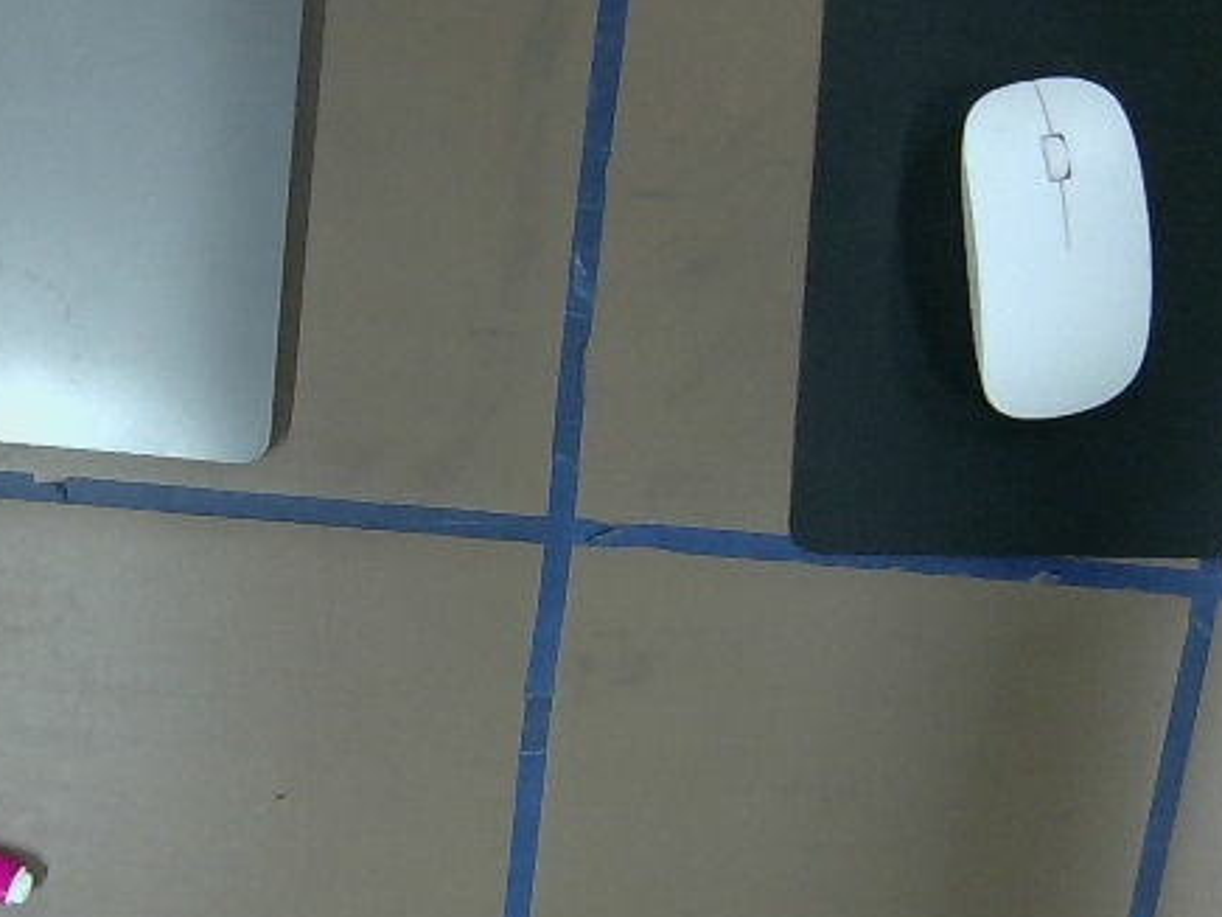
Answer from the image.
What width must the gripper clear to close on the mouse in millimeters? roughly 59 mm
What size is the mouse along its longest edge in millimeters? roughly 107 mm
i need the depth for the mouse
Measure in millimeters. roughly 414 mm
